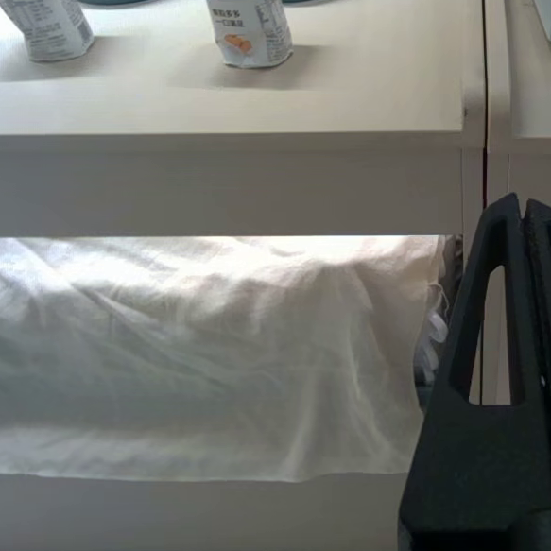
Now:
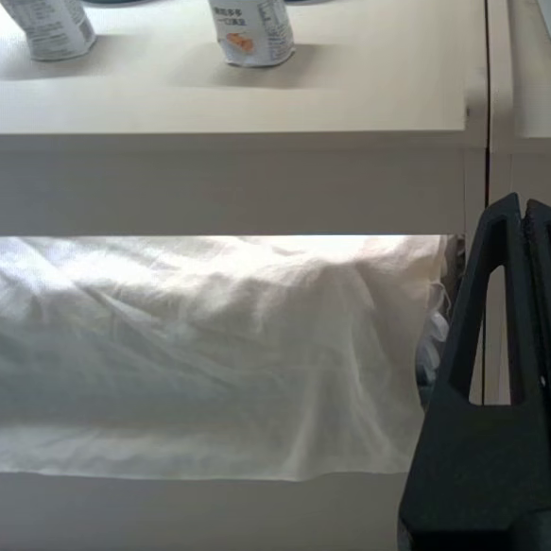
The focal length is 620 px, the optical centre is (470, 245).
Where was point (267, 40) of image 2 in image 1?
[266, 41]
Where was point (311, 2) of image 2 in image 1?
[309, 3]
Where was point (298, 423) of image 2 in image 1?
[296, 424]
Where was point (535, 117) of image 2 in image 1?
[532, 118]
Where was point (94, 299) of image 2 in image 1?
[91, 300]
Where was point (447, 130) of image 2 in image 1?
[445, 131]
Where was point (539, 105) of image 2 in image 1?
[536, 106]
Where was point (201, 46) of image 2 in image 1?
[200, 47]
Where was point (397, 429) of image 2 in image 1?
[395, 430]
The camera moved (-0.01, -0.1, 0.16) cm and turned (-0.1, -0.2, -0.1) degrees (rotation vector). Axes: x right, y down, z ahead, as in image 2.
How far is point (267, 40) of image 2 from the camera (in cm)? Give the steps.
In image 1: (266, 41)
Lens distortion: small
With the camera's turn undone = (266, 41) rotated by (0.1, 0.2, 0.1) degrees = (269, 40)
Parallax in x = 269 - 267 = 2 px, too small to triangulate
Depth by eye ≈ 44.6 cm
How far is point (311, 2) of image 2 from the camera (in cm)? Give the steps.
In image 1: (309, 3)
Lens distortion: small
With the camera's turn undone = (309, 3) rotated by (0.1, 0.2, 0.1) degrees = (312, 2)
Parallax in x = 312 - 311 = 1 px, too small to triangulate
Depth by eye ≈ 53.8 cm
